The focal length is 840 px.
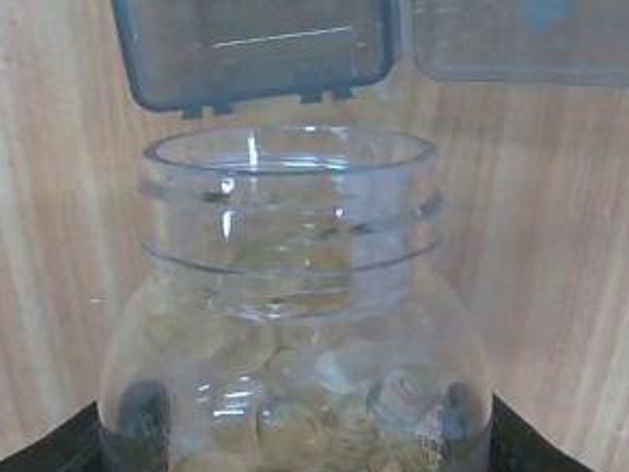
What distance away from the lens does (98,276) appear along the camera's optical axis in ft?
0.53

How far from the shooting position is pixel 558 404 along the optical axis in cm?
19.0

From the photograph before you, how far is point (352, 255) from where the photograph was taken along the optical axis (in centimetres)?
9.4

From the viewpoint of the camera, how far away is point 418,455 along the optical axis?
3.69 inches

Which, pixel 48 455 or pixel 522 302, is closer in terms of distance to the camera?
pixel 48 455

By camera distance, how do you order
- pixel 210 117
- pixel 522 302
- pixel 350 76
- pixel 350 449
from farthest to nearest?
1. pixel 522 302
2. pixel 210 117
3. pixel 350 76
4. pixel 350 449

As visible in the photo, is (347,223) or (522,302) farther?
(522,302)

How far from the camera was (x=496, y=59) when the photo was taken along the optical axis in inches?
5.82

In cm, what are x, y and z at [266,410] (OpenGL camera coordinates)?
(-0.5, -1.9, -9.2)

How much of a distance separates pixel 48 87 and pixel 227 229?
0.206 feet

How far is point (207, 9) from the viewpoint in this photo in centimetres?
13.6

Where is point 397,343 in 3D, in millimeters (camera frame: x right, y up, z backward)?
(10, -12, -96)

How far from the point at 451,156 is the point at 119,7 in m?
0.07

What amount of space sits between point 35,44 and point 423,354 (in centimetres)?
8.4

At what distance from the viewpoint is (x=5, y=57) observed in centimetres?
14.0

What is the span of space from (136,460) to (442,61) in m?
0.09

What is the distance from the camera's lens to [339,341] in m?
0.09

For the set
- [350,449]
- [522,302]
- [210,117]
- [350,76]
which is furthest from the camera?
[522,302]

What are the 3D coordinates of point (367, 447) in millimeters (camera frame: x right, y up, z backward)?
(6, -23, -91)

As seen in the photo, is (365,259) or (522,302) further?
(522,302)

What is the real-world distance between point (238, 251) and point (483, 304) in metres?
0.09

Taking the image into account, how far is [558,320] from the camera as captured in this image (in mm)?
178

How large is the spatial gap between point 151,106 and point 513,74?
0.07m
